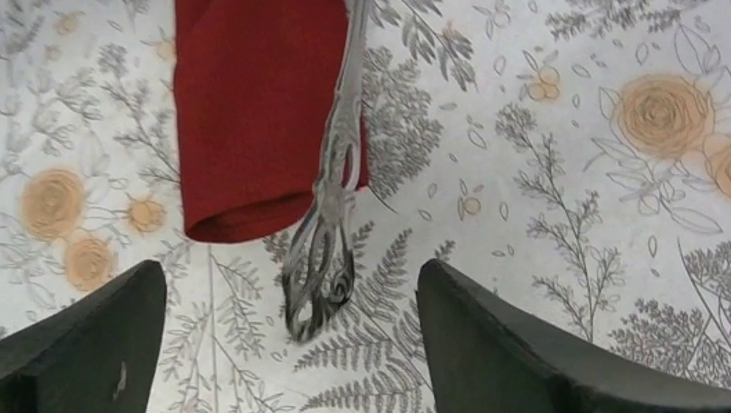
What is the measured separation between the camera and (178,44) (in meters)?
0.290

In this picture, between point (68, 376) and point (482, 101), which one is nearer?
point (68, 376)

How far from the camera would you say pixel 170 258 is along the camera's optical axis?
290mm

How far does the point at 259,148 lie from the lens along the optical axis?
0.266 meters

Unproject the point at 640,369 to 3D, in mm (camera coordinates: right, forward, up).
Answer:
(37, 86, -22)

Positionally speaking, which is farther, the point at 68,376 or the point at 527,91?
the point at 527,91

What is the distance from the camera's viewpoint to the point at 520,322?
0.105 m

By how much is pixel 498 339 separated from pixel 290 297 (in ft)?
0.628

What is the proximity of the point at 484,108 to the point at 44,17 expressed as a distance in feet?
0.834

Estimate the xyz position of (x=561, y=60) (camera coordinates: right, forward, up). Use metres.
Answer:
(0.091, 0.293, 0.069)

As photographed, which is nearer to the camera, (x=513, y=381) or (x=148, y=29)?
(x=513, y=381)

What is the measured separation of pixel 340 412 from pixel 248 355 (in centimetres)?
5.0

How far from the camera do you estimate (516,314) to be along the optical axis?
109 mm

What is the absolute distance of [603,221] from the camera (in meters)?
0.275

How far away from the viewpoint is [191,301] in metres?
0.284

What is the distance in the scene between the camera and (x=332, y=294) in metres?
0.277

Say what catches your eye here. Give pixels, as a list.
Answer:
- fork (330, 207)

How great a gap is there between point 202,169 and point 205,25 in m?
0.073
